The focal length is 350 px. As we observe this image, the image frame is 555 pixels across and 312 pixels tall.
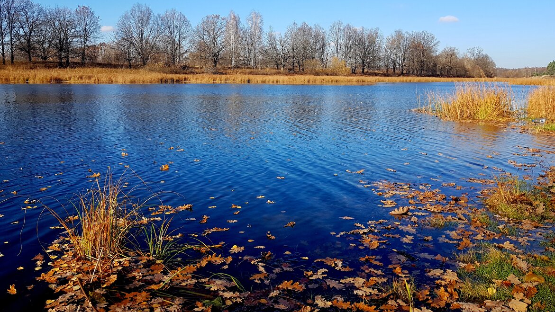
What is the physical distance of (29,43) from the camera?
2699 inches

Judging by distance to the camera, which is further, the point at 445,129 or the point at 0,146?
the point at 445,129

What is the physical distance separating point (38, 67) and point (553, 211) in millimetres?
76350

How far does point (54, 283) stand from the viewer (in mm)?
4703

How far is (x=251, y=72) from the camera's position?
253 feet

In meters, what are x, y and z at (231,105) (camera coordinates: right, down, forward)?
(-3.71, -4.06, 27.56)

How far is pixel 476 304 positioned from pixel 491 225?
9.40 feet

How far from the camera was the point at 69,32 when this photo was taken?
74926mm

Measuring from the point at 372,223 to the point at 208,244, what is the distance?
3177mm

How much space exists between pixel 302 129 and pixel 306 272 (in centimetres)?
1339

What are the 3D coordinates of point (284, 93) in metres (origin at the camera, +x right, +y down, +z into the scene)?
(0.80, -7.00, 38.87)

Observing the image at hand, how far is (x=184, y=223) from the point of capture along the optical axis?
22.1 ft

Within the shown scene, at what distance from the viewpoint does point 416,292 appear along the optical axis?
14.6 feet

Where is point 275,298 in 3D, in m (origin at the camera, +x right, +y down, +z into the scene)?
(-0.02, 1.83, 4.43)

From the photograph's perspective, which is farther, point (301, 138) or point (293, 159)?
point (301, 138)

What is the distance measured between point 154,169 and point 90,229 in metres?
5.27

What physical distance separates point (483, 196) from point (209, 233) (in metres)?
6.30

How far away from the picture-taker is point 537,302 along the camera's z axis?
393cm

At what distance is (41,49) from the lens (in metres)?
72.2

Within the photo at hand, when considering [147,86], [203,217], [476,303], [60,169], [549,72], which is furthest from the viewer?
[549,72]

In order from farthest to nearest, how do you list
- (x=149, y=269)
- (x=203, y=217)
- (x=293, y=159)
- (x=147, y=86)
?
1. (x=147, y=86)
2. (x=293, y=159)
3. (x=203, y=217)
4. (x=149, y=269)

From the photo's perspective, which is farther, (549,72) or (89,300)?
(549,72)

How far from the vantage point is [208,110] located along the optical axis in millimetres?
24579
